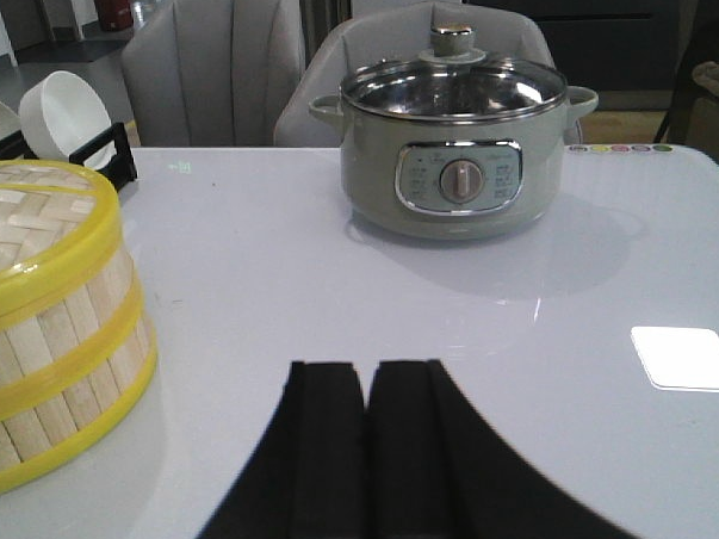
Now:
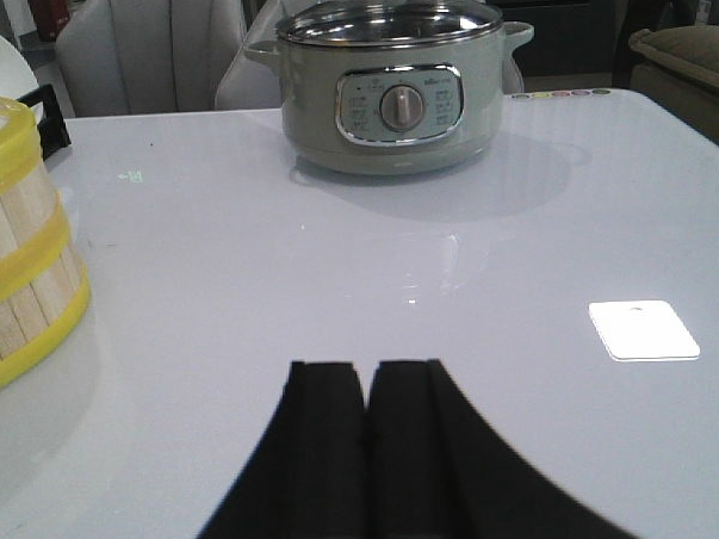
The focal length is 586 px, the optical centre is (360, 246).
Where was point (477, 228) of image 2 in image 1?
[530, 308]
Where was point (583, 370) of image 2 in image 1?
[634, 490]
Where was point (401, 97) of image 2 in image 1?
[461, 171]
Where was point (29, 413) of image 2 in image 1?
[102, 486]
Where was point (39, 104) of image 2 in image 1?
[111, 142]
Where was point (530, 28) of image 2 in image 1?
[594, 96]
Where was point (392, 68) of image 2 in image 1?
[454, 143]
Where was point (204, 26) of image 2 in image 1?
[264, 46]
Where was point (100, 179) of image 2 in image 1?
[165, 221]
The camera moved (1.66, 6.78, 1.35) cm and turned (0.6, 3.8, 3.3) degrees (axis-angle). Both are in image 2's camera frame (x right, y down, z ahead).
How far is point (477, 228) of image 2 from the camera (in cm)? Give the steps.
Match in image 1: (530, 308)
Lens distortion: small
With the camera's turn undone = (530, 308) rotated by (-0.6, -3.8, -3.3) degrees = (492, 304)
Disparity in y = 304 - 228 = 76 px
Pixels from centre = 304 - 246 = 58 px
Depth = (focal length * move down - pixels from centre * move ahead) / disparity = (586 * 6.78 - 58 * 1.35) / 76 = (3973.08 - 78.3) / 76 = 3894.78 / 76 = 51.2 cm
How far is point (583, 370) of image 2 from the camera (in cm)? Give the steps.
Match in image 1: (634, 490)
Lens distortion: small
With the camera's turn undone = (634, 490) rotated by (-0.6, -3.8, -3.3) degrees = (602, 475)
Disparity in y = 475 - 370 = 105 px
Pixels from centre = 475 - 246 = 229 px
Depth = (focal length * move down - pixels from centre * move ahead) / disparity = (586 * 6.78 - 229 * 1.35) / 105 = (3973.08 - 309.15) / 105 = 3663.93 / 105 = 34.9 cm
